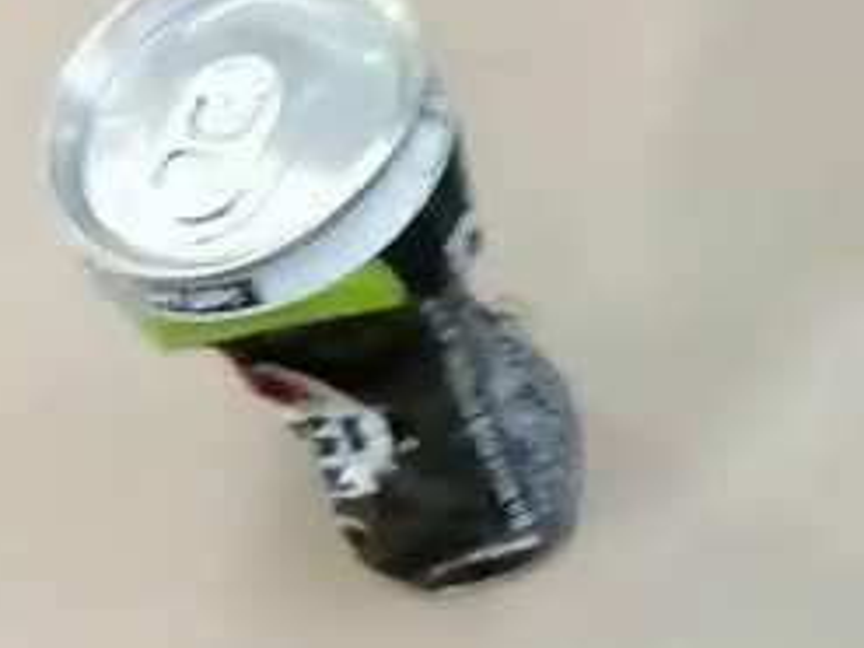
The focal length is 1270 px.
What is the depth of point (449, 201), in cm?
16.0
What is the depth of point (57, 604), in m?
0.269
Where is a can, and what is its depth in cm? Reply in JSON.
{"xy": [257, 145], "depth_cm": 15.5}
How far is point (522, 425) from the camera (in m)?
0.226
